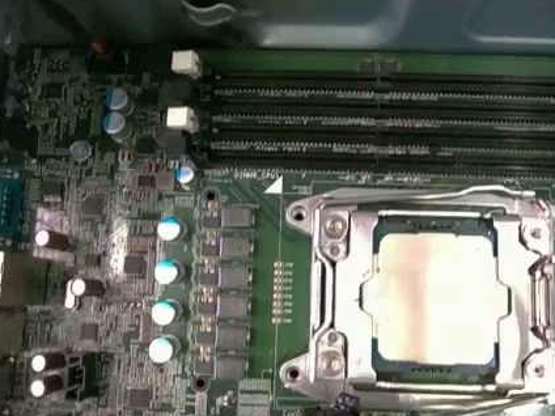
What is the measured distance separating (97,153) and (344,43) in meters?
0.102

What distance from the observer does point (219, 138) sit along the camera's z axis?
7.53 inches

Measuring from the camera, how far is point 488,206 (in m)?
0.181

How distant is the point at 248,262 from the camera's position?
0.183 m

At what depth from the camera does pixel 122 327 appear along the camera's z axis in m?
0.185

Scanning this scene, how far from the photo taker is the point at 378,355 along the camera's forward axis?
0.174 m

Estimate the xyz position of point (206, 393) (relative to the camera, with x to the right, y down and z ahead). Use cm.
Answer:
(-2.5, 6.5, 18.0)

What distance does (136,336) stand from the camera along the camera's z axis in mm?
184

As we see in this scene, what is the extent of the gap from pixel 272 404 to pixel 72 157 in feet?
0.383

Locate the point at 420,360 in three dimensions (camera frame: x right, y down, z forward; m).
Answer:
(0.048, 0.051, 0.170)

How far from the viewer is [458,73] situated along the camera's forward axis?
193 mm

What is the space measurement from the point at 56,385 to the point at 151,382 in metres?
0.031

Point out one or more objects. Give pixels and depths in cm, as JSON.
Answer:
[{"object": "green motherboard", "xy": [72, 143], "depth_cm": 19.8}, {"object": "cpu", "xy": [433, 288], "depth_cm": 17.3}]

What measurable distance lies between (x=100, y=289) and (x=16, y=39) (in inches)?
3.40

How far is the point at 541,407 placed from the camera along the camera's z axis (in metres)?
0.171
